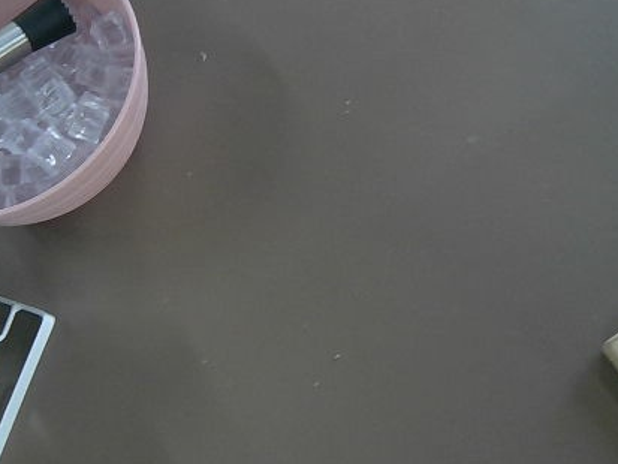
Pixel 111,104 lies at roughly 17.9 inches from the camera.
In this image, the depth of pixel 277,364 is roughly 18.3 inches.
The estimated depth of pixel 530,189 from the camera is 19.0 inches.
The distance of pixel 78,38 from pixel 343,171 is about 8.1 inches.
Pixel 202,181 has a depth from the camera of 20.1 inches.
